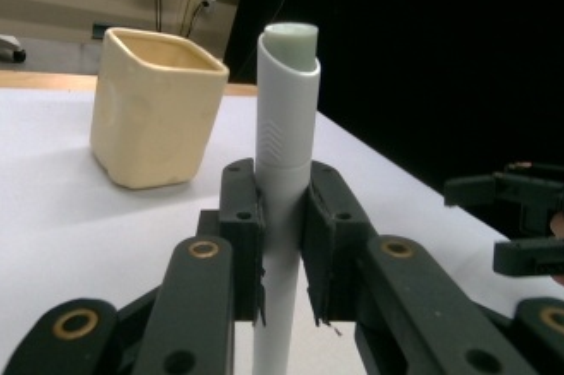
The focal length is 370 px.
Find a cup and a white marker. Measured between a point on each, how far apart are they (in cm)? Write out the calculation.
Cup: pixel (162, 79), depth ≈ 25.2 cm
White marker: pixel (287, 77), depth ≈ 7.9 cm
Difference in the image plane ≈ 7.5 cm
Depth difference = 25.2 - 7.9 = 17.3 cm
Distance = sqrt(difference in the image plane^2 + depth difference^2) = sqrt(7.5^2 + 17.3^2) = 18.9 cm
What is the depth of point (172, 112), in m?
0.272
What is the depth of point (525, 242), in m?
0.234
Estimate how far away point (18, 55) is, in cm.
180.1
